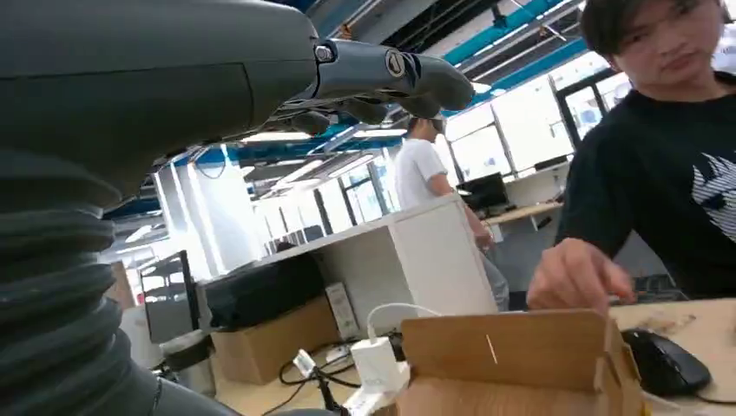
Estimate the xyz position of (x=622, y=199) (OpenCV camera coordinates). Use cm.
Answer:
(45.0, -1.9, 66.7)

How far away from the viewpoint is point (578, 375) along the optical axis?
27.7 centimetres

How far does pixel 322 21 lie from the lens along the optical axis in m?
2.850

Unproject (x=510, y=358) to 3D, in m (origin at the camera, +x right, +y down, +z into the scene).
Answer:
(0.114, 0.124, 0.309)

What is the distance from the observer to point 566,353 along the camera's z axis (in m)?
0.279

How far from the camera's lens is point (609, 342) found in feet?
0.811

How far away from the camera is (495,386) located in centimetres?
32.2

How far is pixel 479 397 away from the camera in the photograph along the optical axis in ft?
1.044

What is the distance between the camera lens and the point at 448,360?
35.3cm

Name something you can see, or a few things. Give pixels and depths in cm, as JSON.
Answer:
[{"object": "box wall", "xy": [512, 360], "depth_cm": 30.9}]

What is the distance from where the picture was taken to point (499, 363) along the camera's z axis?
317 millimetres
